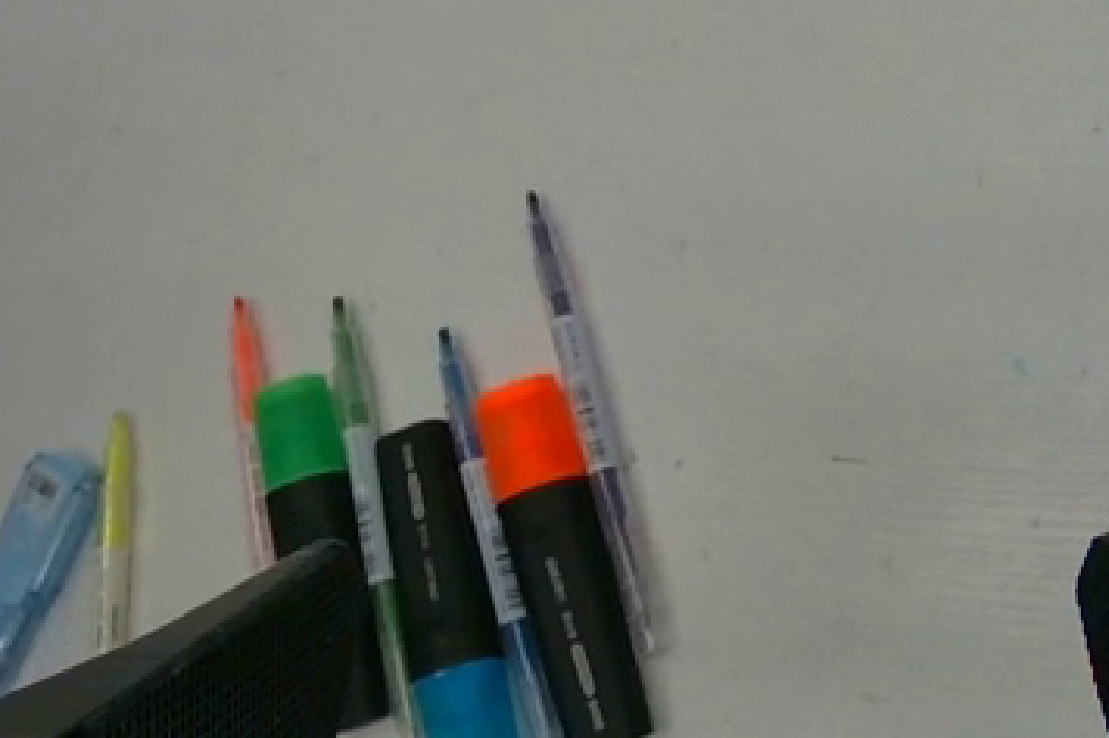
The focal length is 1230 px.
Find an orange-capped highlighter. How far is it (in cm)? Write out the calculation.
Pixel: (543, 496)
Endpoints: (518, 577), (609, 552)
Apparent size = sqrt((609 - 518)^2 + (577 - 552)^2) = 94 px
Actual size: about 2.6 cm
Distance = focal length * actual size / apparent size = 1230 * 2.6 / 94 = 34.0 cm
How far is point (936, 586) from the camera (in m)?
0.32
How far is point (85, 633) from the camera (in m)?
0.38
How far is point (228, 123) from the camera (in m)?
0.42
